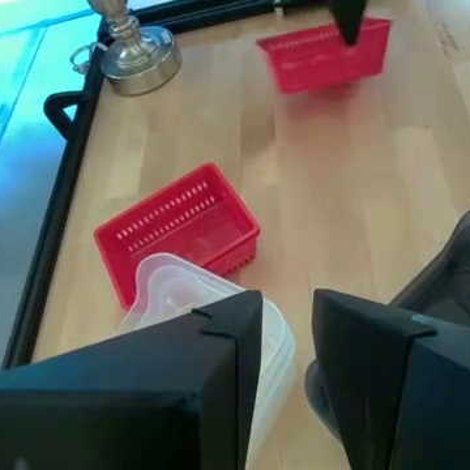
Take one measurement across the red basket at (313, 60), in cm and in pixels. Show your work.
Physical size: about 14.7 cm
Opposite edges: (270, 67), (387, 43)
Apparent size = sqrt((387 - 270)^2 + (67 - 43)^2) = 119 px
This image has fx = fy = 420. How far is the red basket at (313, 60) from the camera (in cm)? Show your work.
Depth = focal length * physical size / apparent size = 420 * 14.7 / 119 = 51.9 cm
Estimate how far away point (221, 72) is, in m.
0.683
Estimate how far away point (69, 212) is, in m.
0.583
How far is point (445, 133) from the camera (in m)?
0.509
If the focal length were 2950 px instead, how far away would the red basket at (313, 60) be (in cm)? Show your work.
Depth = focal length * physical size / apparent size = 2950 * 14.7 / 119 = 364.4 cm
